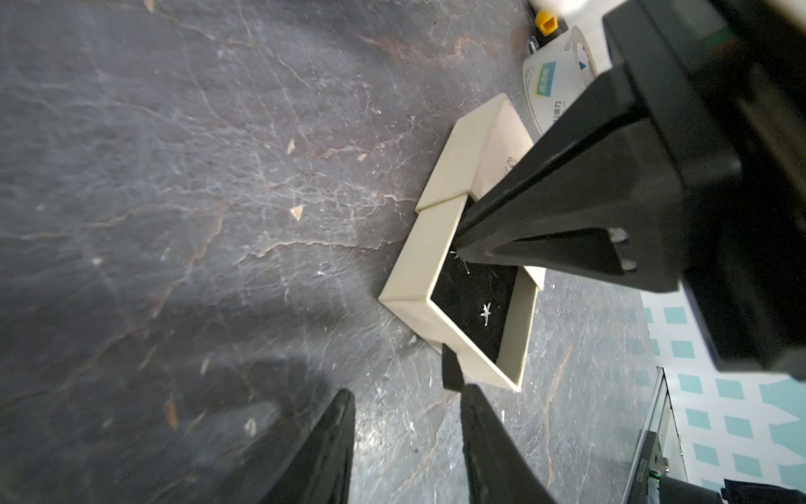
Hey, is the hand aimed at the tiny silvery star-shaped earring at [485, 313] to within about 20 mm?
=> No.
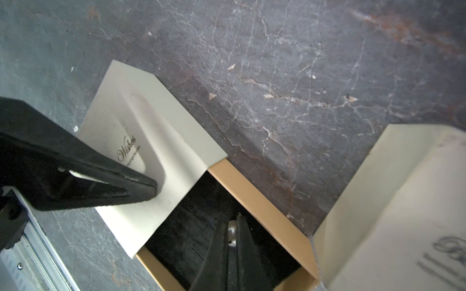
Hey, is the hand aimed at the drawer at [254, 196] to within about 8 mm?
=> No.
